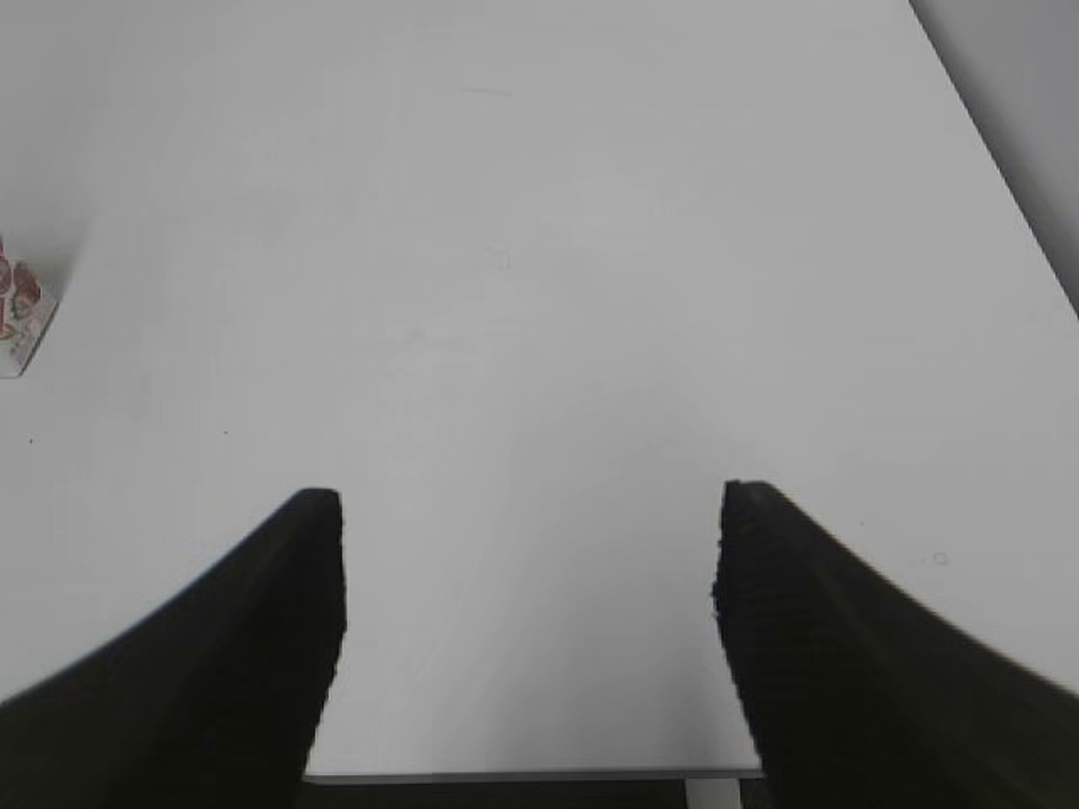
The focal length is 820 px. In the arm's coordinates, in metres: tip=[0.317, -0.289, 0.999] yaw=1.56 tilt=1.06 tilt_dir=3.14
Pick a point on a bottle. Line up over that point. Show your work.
Bottle: at (19, 310)
Going straight down, the gripper lands: below the image
Gap right in the image: about -0.258 m
Gap up in the image: about 0.230 m
Image right, in the arm's axes = (cos(yaw), sin(yaw)) = (cos(1.56), sin(1.56)) = (0.011, 1.000)
Image up, in the arm's axes = (-sin(yaw), cos(yaw)) = (-1.000, 0.011)
Move = gap right * image right + gap up * image up = -0.258 * (0.011, 1.000) + 0.230 * (-1.000, 0.011) = (-0.233, -0.255) m
Goal = tip + move = (0.317, -0.289) + (-0.233, -0.255) = (0.084, -0.544) m
Length of the move = sqrt((-0.233)^2 + (-0.255)^2) = 0.345 m
Lined up to begin with (within 0.02 m)? 0.345 >= 0.02, so no
